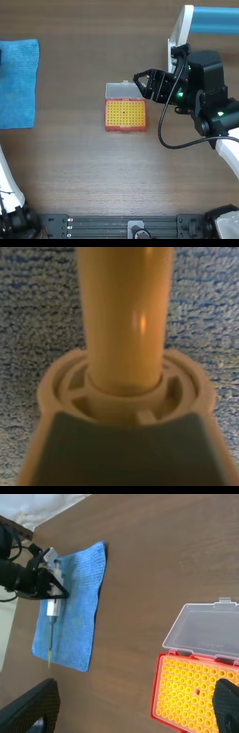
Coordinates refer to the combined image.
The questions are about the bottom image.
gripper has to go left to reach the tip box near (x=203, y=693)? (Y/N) N
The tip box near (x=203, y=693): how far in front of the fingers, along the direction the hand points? 10.4cm
